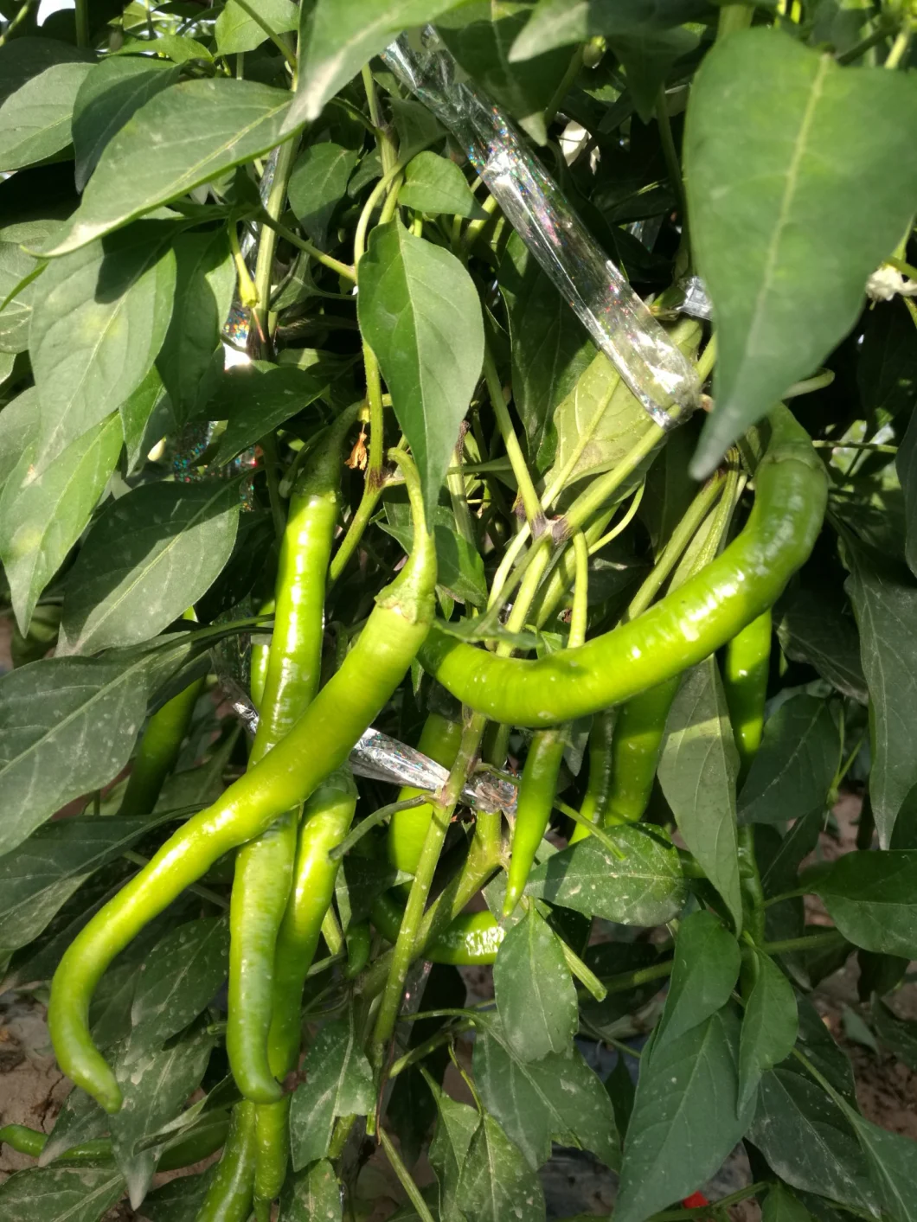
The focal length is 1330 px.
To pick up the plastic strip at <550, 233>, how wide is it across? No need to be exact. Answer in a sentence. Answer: My estimate is 0.02 m.
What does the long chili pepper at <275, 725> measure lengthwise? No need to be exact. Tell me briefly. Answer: Probably 0.24 m.
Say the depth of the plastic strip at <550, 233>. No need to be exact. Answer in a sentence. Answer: The camera is 0.43 m from the plastic strip at <550, 233>.
